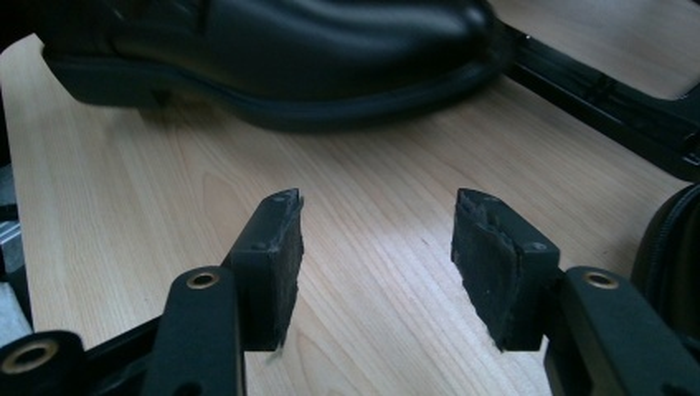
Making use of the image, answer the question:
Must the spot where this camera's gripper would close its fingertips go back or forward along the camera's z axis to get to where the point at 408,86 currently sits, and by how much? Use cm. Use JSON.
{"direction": "forward", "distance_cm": 5.2}

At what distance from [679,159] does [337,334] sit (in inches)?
7.67

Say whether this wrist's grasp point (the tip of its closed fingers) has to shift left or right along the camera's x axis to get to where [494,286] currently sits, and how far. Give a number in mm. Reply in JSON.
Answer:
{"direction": "right", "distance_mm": 25}

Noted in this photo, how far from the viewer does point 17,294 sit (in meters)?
0.23

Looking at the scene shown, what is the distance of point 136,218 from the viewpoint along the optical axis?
0.23m

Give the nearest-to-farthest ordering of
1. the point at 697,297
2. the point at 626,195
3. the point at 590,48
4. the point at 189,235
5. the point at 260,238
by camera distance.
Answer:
the point at 260,238 < the point at 697,297 < the point at 626,195 < the point at 189,235 < the point at 590,48

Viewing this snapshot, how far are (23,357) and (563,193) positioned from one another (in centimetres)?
21.7

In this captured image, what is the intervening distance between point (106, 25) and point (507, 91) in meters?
0.24

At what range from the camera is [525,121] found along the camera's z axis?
0.22 m

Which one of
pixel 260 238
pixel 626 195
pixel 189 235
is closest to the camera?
pixel 260 238

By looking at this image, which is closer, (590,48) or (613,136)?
(613,136)

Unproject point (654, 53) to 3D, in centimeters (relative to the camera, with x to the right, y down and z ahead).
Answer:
(19.8, -9.4, 23.0)

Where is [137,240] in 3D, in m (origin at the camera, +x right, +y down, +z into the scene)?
(-0.132, 0.026, 0.224)

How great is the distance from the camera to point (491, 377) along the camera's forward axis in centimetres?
15.5

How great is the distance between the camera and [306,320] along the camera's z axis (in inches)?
7.10

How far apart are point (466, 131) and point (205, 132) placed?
0.18 m

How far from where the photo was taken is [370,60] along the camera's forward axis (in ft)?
0.51

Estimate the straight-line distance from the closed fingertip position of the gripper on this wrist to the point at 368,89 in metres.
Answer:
0.08

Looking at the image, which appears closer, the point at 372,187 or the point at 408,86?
the point at 408,86

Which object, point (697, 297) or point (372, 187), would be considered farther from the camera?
point (372, 187)

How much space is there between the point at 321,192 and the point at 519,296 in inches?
6.09

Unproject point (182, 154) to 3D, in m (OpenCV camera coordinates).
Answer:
(-0.118, -0.032, 0.255)

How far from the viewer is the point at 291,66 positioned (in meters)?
0.16

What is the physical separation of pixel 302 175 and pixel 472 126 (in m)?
0.11

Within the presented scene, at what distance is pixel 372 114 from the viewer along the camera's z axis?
6.60 inches

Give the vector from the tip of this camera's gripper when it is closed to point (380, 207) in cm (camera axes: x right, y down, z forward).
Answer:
(1.0, -0.4, 9.4)

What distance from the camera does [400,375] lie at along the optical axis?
6.35 inches
